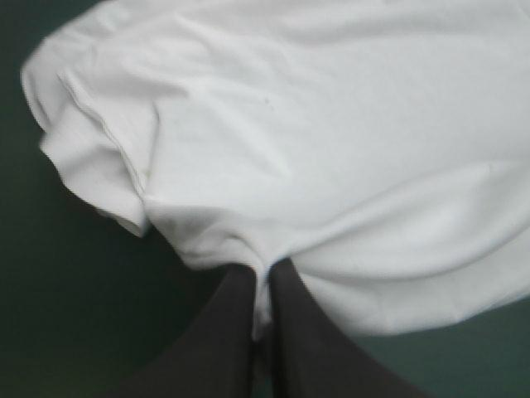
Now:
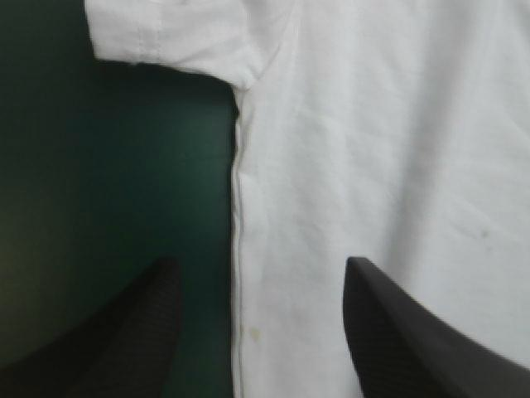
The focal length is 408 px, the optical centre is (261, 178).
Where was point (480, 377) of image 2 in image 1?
on the gripper
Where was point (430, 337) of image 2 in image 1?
on the gripper
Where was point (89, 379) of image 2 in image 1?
on the gripper
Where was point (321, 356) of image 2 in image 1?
out of view
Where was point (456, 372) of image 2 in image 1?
on the gripper
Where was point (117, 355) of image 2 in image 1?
on the gripper
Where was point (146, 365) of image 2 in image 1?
on the gripper
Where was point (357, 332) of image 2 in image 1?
on the gripper
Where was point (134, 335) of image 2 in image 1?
on the gripper
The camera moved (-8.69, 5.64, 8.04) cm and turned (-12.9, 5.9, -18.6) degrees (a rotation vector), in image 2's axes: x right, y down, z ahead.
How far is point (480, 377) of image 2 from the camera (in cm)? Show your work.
Same point in image 1: it moves with the camera, so can't triangulate
Depth by eye ≈ 6.3 cm
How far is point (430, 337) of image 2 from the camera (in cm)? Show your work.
Same point in image 1: it moves with the camera, so can't triangulate
Depth by eye ≈ 7.6 cm
